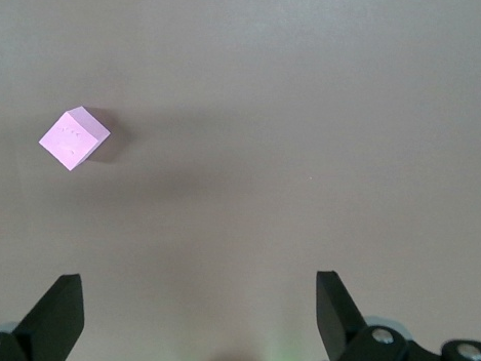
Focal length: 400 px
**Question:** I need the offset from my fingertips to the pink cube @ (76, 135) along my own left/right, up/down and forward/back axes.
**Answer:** left: 19.3 centimeters, up: 1.3 centimeters, forward: 39.3 centimeters

